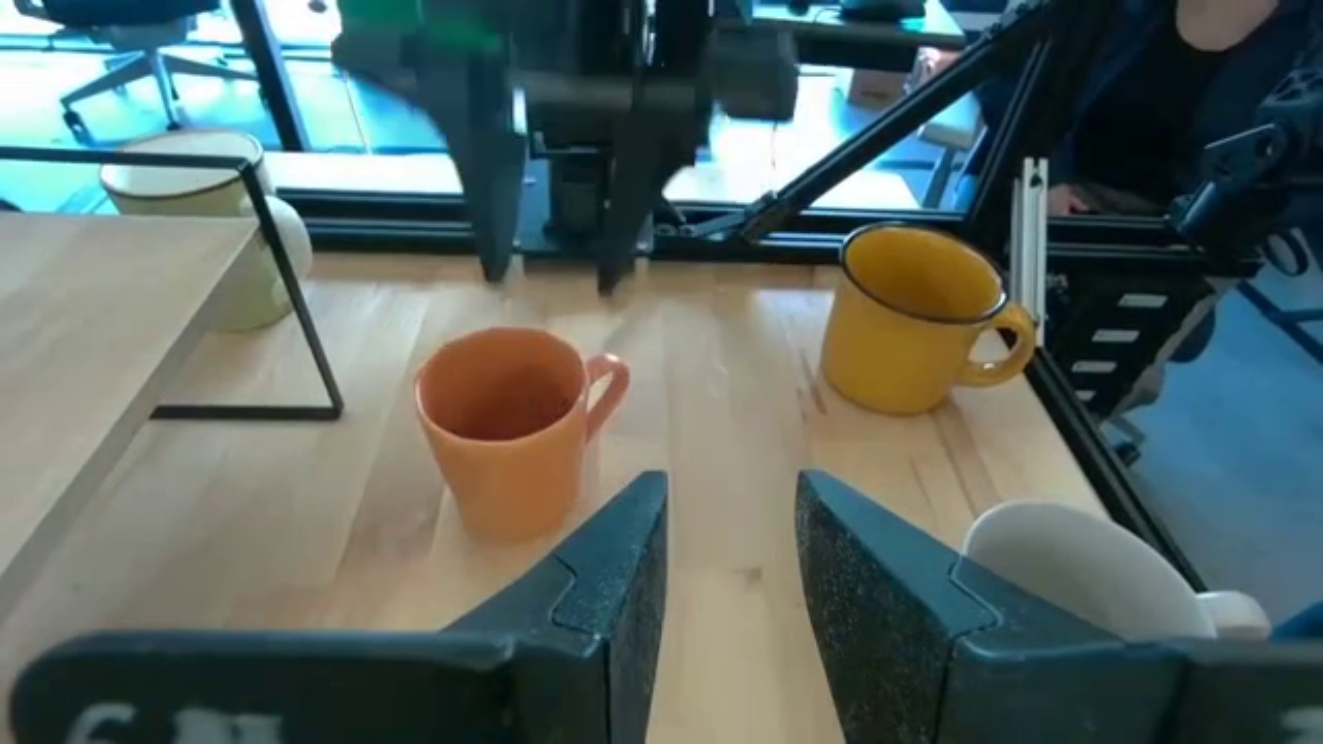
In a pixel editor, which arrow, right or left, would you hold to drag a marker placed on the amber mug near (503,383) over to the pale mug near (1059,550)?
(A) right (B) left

(A)

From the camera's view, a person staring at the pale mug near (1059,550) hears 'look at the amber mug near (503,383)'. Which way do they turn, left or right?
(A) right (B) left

(B)

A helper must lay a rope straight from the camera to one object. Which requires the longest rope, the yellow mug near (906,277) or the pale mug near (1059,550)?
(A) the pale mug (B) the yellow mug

(B)

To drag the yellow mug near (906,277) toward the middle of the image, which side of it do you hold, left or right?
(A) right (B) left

(B)

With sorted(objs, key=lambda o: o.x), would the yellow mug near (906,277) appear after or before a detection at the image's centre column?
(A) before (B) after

(B)

